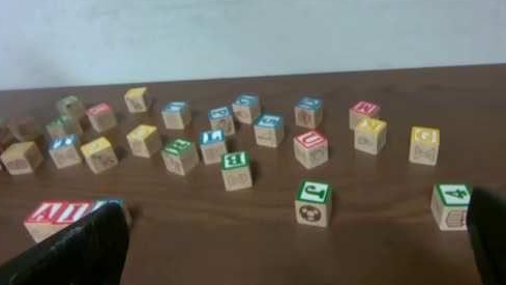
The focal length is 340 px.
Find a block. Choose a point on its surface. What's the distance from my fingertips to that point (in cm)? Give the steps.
Where the fingertips would meet: at (286, 226), depth ≈ 9.5 cm
Block: at (313, 198), depth ≈ 31.6 cm
Ahead = object depth - fingertip depth = 31.6 - 9.5 = 22.1 cm
Right of the fingertips ≈ 2.4 cm
Down from the fingertips ≈ 5.5 cm
Distance = √(ahead² + right² + down²) = √(22.1² + 2.4² + 5.5²) = 22.9 cm
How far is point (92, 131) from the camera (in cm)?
51.9
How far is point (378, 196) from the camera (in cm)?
35.2
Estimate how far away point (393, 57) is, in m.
0.608
